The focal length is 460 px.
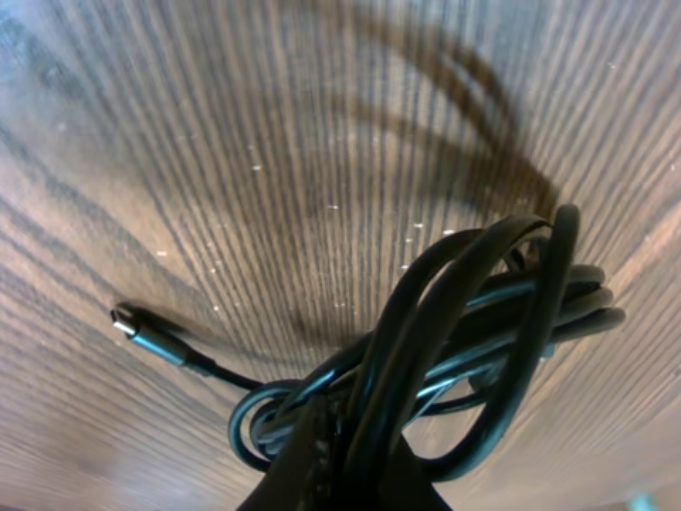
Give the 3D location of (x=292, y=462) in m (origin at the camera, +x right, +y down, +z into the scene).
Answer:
(-0.007, 0.030, 0.066)

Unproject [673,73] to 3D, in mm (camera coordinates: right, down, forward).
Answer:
(77, -42, 104)

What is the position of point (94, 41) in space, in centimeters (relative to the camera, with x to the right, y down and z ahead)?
(-4.4, -3.9, 8.4)

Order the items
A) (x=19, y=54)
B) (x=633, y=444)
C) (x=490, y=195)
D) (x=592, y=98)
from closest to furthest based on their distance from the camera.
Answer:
(x=19, y=54), (x=592, y=98), (x=490, y=195), (x=633, y=444)

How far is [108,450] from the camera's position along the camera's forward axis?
0.25 meters

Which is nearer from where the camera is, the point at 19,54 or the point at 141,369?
the point at 19,54

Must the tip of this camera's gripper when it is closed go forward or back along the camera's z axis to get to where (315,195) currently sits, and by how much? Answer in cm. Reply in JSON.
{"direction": "forward", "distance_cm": 2.6}

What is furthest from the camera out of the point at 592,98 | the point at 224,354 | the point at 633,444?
the point at 633,444

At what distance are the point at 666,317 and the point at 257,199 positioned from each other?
20.2 centimetres

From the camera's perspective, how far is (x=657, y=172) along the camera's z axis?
0.428ft

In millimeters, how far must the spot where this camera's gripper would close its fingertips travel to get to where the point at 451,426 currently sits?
236

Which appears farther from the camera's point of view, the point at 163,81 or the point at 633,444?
the point at 633,444

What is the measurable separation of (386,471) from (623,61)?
100 millimetres

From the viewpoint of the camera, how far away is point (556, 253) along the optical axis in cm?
9.6

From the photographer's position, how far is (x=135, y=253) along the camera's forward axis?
0.13 m

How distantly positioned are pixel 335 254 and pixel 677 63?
0.322ft

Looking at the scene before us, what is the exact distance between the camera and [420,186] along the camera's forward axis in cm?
12.3

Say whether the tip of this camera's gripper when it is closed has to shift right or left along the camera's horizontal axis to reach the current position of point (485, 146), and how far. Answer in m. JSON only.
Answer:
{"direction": "right", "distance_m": 0.035}

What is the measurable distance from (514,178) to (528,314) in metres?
0.05

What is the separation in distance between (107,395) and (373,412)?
16.8 centimetres

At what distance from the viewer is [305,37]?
0.09 metres

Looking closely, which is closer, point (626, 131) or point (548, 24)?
point (548, 24)

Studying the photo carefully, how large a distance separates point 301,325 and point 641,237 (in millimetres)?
124

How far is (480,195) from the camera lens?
0.13 metres

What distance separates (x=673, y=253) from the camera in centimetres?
16.7

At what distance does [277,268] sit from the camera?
0.470 ft

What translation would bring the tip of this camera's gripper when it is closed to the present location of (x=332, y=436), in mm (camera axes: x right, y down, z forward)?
(-3, -3, -16)
